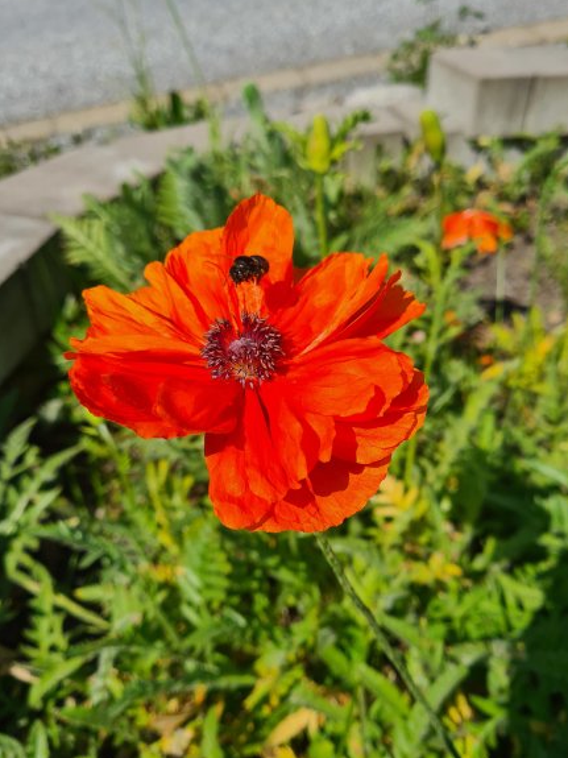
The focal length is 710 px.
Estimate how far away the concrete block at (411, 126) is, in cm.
98.4
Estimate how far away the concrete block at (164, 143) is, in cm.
88.9
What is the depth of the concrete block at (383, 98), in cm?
120.3
